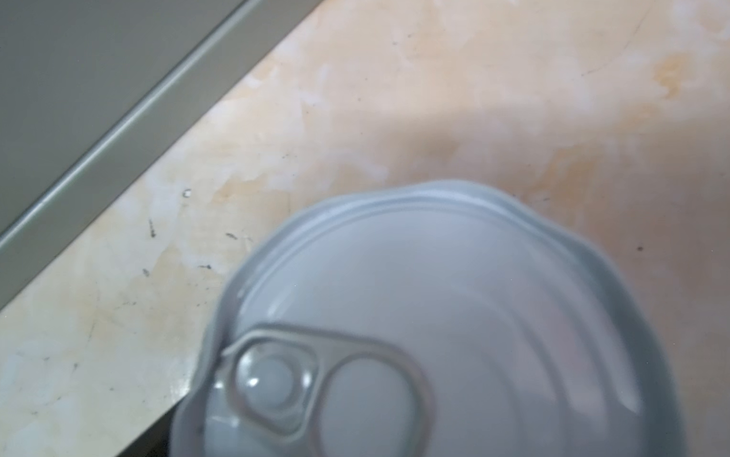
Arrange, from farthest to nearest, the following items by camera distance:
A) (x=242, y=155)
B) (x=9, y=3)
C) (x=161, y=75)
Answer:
(x=242, y=155)
(x=161, y=75)
(x=9, y=3)

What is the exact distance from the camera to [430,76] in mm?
109

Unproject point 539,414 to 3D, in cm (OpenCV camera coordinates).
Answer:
(4.8, 4.7, 8.9)

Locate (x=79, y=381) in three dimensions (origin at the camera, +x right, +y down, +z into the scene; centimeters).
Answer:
(-10.0, 5.0, 12.1)

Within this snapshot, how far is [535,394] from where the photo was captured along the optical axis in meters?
0.091

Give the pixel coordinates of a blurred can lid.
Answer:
(427, 356)

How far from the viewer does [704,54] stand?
10.1 cm

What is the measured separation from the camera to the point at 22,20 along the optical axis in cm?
6.4

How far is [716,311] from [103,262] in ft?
0.683

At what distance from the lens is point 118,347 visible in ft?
0.392

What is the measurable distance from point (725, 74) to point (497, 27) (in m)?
0.077

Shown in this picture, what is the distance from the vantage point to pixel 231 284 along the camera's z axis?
0.366 feet

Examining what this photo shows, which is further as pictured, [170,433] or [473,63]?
[473,63]

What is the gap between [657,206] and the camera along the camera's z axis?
10.3cm

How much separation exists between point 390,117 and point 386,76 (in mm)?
14

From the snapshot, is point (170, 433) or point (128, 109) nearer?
point (170, 433)

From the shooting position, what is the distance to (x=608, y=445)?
2.67 inches

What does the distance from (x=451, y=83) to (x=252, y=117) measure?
0.072 meters
